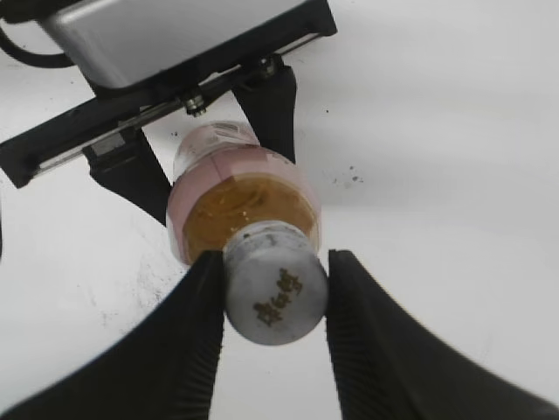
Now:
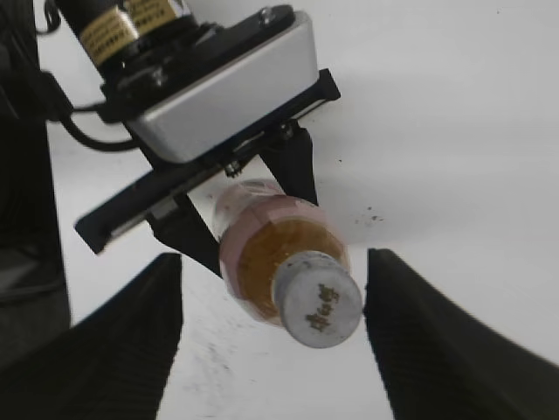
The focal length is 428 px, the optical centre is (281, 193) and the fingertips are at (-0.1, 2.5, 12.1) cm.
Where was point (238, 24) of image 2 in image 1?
out of view
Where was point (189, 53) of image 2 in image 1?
out of view
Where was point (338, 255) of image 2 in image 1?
[308, 227]
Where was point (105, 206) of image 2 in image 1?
[29, 132]
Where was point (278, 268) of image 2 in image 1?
[234, 234]
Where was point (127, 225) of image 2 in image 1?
[61, 157]
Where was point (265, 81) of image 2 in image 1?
out of view
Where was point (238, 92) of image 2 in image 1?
[186, 0]
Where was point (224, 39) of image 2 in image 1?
out of view
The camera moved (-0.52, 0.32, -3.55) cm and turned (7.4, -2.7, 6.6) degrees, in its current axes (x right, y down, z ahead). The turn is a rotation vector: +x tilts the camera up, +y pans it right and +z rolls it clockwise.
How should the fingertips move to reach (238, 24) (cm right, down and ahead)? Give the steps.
Match in image 1: out of view, so can't triangulate
Depth by eye ≈ 16.2 cm
Right of the camera = (x − centre x) × depth / focal length = (238 − 281) × 16.2 / 428 = -1.6 cm
Down from the camera = (y − centre y) × depth / focal length = (24 − 193) × 16.2 / 428 = -6.4 cm
Offset = (right, down, depth) − fingertips = (-1.6, -6.4, 16.2) − (-0.1, 2.5, 12.1) = (-1.5, -8.9, 4.1) cm
Between the fingers? no
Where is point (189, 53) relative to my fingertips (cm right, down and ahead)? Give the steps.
Match in image 1: out of view, so can't triangulate
Depth by eye ≈ 15.5 cm
Right of the camera = (x − centre x) × depth / focal length = (189 − 281) × 15.5 / 428 = -3.3 cm
Down from the camera = (y − centre y) × depth / focal length = (53 − 193) × 15.5 / 428 = -5.1 cm
Offset = (right, down, depth) − fingertips = (-3.3, -5.1, 15.5) − (-0.1, 2.5, 12.1) = (-3.2, -7.6, 3.4) cm
Between the fingers? no
